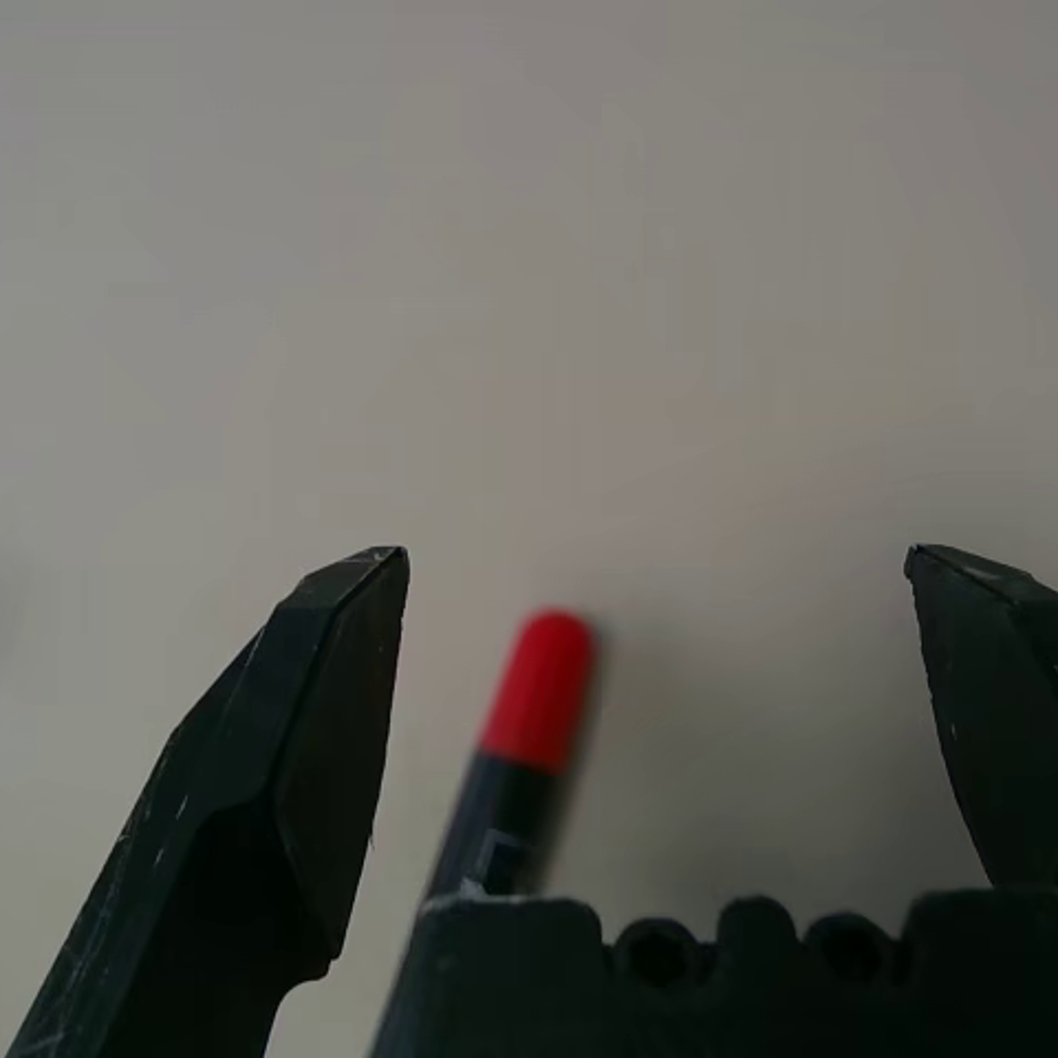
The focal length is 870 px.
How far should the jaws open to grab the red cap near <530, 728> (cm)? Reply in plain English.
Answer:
Approximately 1.7 centimeters.
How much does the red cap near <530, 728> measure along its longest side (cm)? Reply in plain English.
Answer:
I'd say 3.2 centimeters.
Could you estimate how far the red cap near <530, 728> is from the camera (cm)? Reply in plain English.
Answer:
Looks like 17.4 centimeters.
